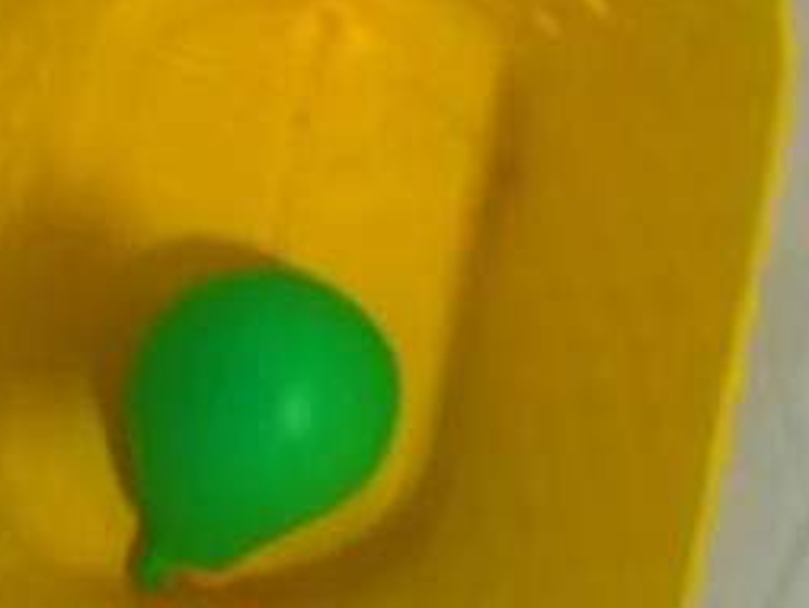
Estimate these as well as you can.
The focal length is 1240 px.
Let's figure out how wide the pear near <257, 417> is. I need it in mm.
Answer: My estimate is 67 mm.
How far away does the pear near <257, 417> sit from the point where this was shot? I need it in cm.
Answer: I'd say 29.2 cm.
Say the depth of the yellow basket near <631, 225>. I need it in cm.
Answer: About 29.9 cm.
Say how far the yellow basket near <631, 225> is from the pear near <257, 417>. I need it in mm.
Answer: Around 104 mm, point to point.
